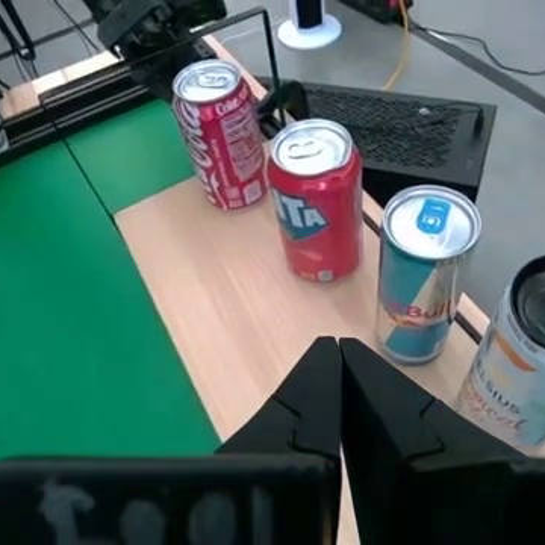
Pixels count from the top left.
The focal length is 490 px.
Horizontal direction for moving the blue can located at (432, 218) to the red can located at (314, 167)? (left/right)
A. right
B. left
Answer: B
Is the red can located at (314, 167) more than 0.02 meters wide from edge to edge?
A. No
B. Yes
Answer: B
